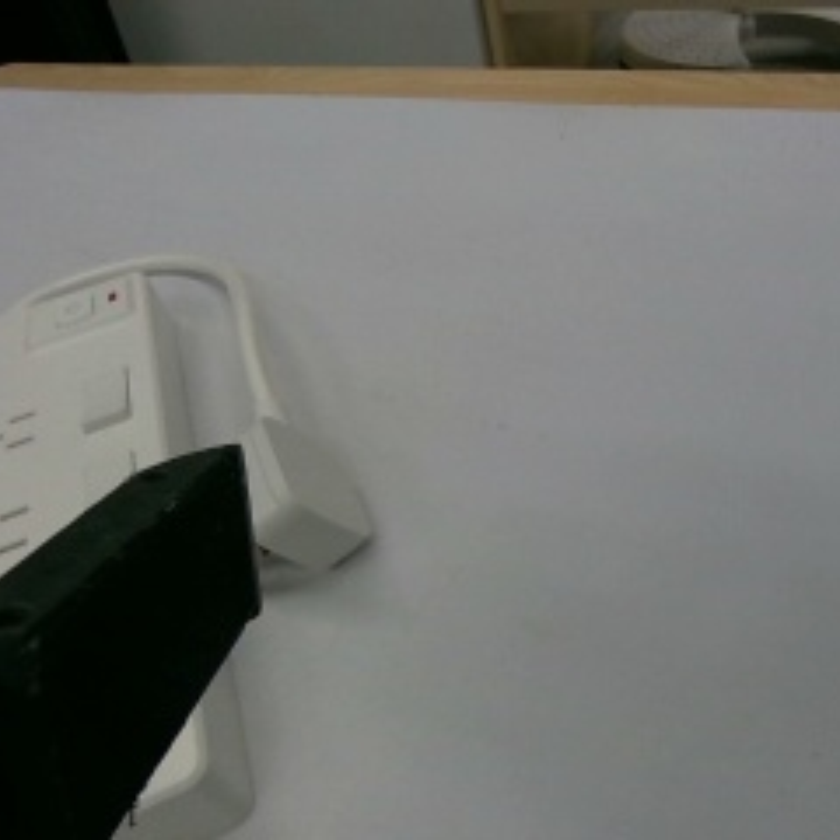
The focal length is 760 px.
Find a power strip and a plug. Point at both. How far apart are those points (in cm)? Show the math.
Power strip: at (40, 411), depth: about 23.9 cm
Plug: at (309, 516), depth: about 19.1 cm
Gap across the image: about 10.3 cm
Depth gap = 23.9 - 19.1 = 4.8 cm
Straight-line distance = sqrt(gap across the image^2 + depth gap^2) = sqrt(10.3^2 + 4.8^2) = 11.4 cm
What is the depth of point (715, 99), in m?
0.427
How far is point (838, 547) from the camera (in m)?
0.198
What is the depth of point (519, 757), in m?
0.170
